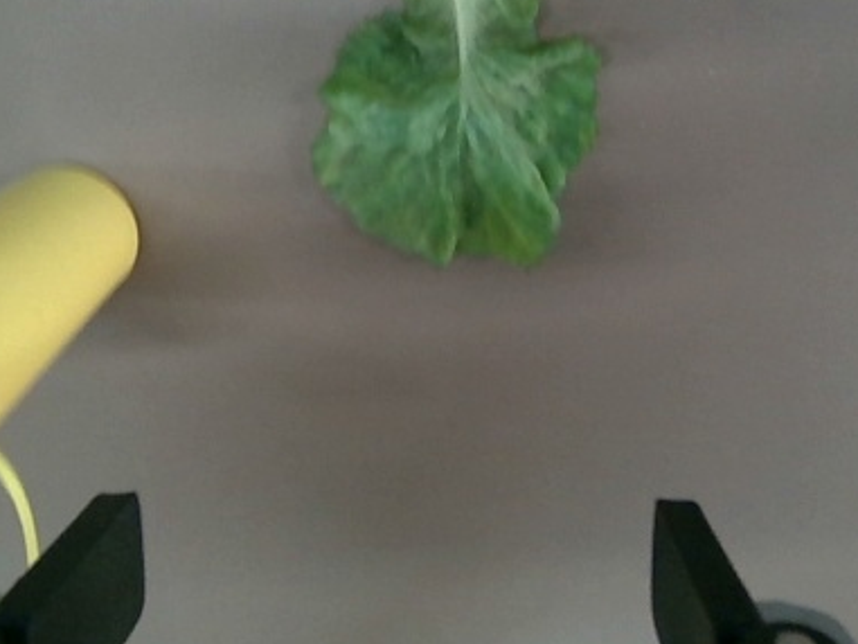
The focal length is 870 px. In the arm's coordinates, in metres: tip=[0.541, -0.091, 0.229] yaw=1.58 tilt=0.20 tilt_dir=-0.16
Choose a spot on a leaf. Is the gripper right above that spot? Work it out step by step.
Leaf: at (453, 138)
Where the gripper would land: (450, 182)
Offset right in the image ≈ 0.002 m
Offset up in the image ≈ 0.021 m
Image right, in the arm's axes = (cos(yaw), sin(yaw)) = (cos(1.58), sin(1.58)) = (-0.009, 1.000)
Image up, in the arm's axes = (-sin(yaw), cos(yaw)) = (-1.000, -0.009)
Move = offset right × image right + offset up × image up = 0.002 × (-0.009, 1.000) + 0.021 × (-1.000, -0.009) = (-0.021, 0.002) m
Target = tip + move = (0.541, -0.091) + (-0.021, 0.002) = (0.520, -0.089) m
Distance to move = √((-0.021)² + 0.002²) = 0.021 m
Lined up (within 0.02 m)? 0.021 ≥ 0.02, so no
